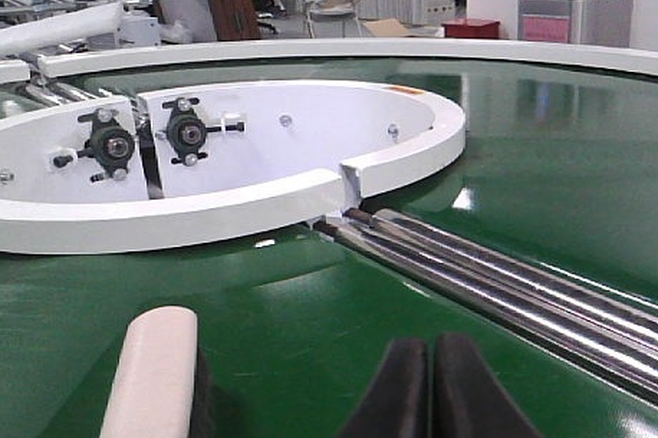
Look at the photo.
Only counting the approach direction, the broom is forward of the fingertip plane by 16 centimeters.
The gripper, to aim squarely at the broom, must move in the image down.
